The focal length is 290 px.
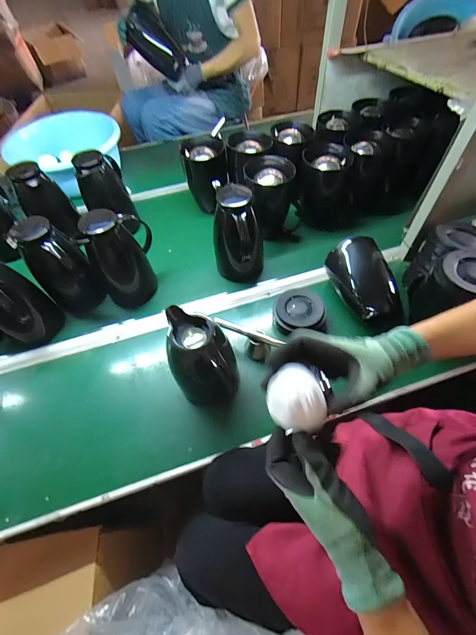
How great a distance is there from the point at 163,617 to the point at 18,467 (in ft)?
1.287

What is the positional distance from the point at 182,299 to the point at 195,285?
0.173ft

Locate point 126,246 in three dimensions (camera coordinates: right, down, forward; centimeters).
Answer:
(-25.2, -16.0, 68.7)

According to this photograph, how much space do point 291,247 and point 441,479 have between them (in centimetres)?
68.6

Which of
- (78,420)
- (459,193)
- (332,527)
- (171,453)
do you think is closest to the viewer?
(332,527)

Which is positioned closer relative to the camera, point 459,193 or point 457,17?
point 459,193

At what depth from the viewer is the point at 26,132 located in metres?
1.063

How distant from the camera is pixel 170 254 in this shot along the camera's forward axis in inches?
34.44

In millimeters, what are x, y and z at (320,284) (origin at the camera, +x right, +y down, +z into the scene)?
(220, -84, 772)

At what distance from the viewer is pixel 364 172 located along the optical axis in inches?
32.08

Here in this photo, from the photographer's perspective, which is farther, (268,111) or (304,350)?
(268,111)

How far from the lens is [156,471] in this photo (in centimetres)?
53.5

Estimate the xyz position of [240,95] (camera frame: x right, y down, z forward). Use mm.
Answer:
(17, -973, 1357)

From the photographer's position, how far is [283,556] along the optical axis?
414 mm

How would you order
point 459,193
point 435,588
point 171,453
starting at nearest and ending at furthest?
point 435,588, point 171,453, point 459,193

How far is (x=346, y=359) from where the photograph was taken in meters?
0.319

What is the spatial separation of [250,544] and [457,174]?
2.665 feet

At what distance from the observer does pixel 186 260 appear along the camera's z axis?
0.870 m

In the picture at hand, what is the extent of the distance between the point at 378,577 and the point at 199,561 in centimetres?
30.4

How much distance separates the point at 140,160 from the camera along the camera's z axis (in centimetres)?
127.1

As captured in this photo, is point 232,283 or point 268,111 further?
point 268,111

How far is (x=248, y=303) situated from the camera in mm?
758

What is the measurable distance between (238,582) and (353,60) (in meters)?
1.283
